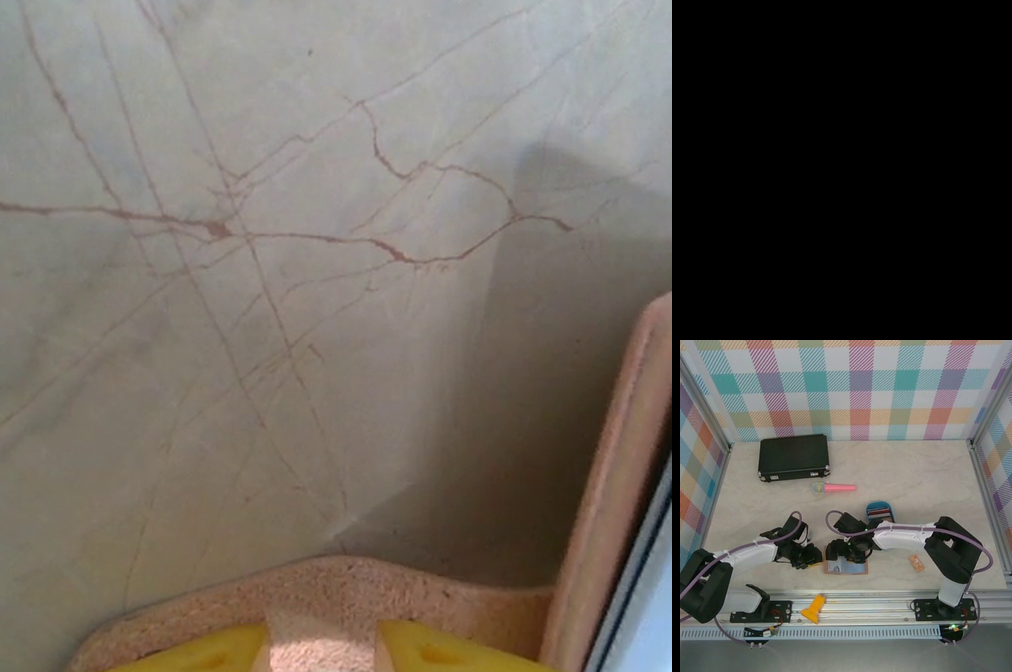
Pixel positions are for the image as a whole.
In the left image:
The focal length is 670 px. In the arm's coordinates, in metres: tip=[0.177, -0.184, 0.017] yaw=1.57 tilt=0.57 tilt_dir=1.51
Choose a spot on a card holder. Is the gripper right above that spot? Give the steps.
Card holder: at (630, 486)
Where the gripper would land: (303, 639)
Error right in the image ≈ 0.041 m
Error up in the image ≈ 0.021 m
Image right, in the arm's axes = (cos(yaw), sin(yaw)) = (cos(1.57), sin(1.57)) = (0.001, 1.000)
Image up, in the arm's axes = (-sin(yaw), cos(yaw)) = (-1.000, 0.001)
Move = error right × image right + error up × image up = 0.041 × (0.001, 1.000) + 0.021 × (-1.000, 0.001) = (-0.021, 0.041) m
New position = tip + move = (0.177, -0.184) + (-0.021, 0.041) = (0.156, -0.143) m
Length of the move = √((-0.021)² + 0.041²) = 0.046 m
Lined up (within 0.02 m)? 0.046 ≥ 0.02, so no
